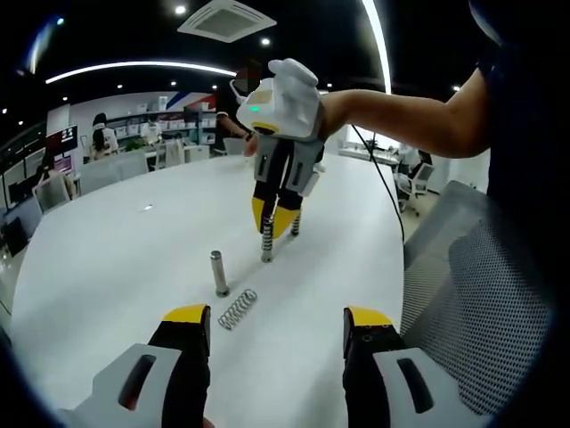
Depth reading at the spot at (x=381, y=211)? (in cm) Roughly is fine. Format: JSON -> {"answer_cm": 47}
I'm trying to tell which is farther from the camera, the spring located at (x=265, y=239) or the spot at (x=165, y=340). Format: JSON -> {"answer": "spring located at (x=265, y=239)"}
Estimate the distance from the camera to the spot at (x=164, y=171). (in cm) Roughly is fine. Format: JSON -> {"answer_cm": 87}
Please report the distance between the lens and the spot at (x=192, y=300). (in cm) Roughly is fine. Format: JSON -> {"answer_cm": 19}
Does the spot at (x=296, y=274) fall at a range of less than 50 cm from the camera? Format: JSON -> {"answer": true}
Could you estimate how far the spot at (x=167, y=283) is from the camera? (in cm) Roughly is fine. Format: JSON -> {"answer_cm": 20}
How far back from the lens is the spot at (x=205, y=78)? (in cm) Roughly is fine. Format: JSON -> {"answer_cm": 352}
